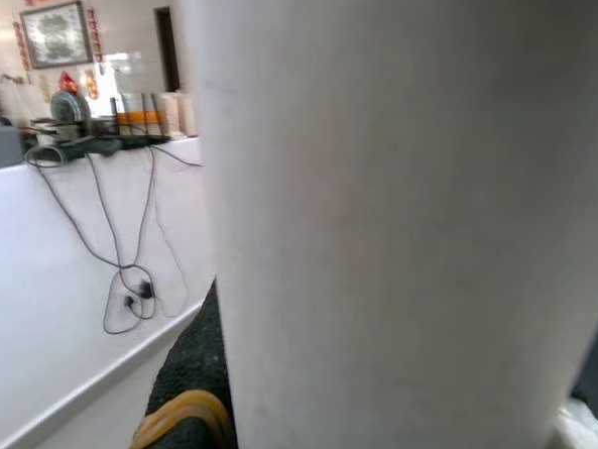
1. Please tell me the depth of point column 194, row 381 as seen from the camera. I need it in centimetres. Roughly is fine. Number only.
7
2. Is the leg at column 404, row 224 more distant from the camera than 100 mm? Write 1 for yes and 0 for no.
0
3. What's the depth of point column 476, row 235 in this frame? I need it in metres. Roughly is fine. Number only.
0.05
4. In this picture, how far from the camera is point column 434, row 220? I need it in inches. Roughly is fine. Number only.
2
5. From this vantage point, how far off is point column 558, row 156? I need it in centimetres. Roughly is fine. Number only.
5
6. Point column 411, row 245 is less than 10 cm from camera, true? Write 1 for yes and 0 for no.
1
